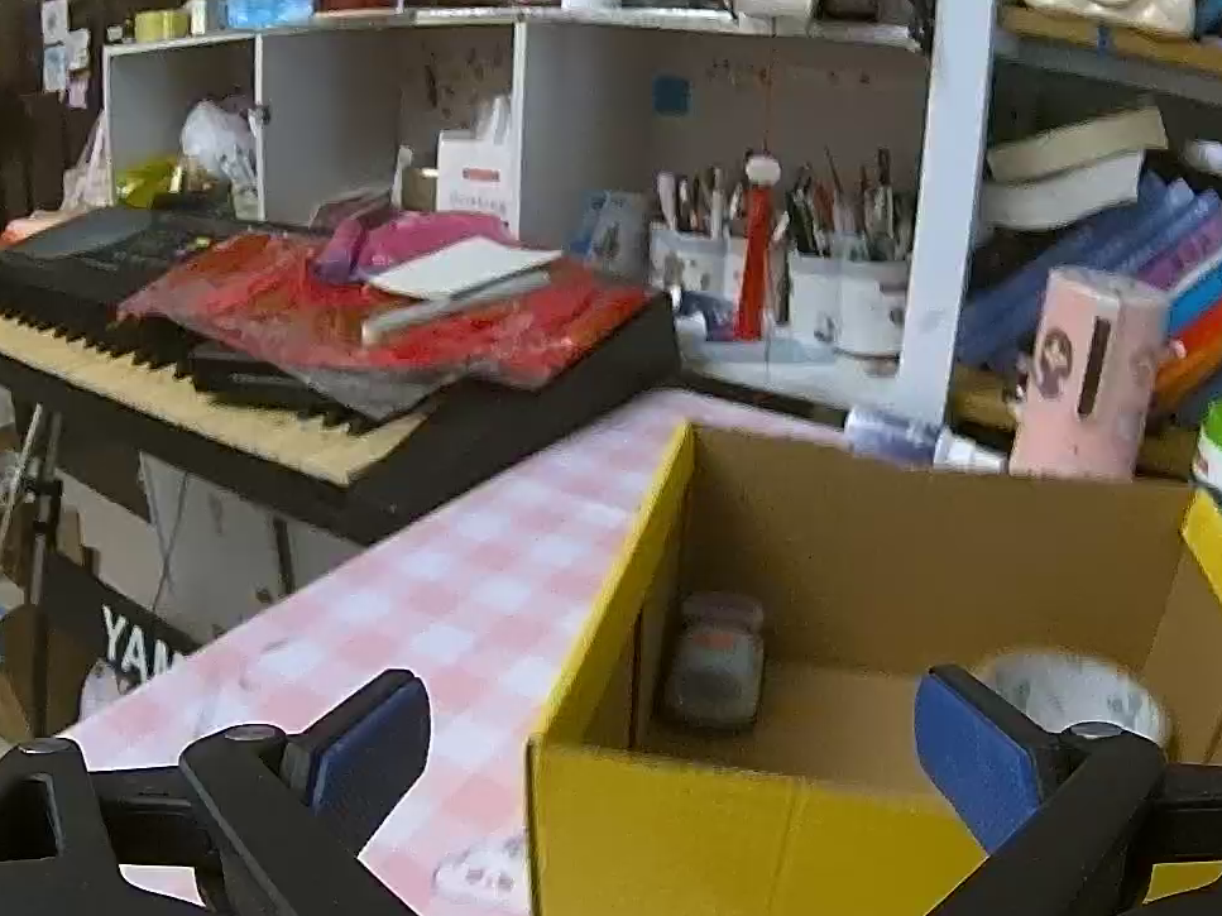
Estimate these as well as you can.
Does the car seen at [718, 658] have a width larger than 8.3 cm? no
How far is the car seen at [718, 658] from the tape seen at [1065, 696], in centimeters? 15.8
Compare the box seen at [661, 835] with the keyboard seen at [125, 372]: which one is closer to the camera? box
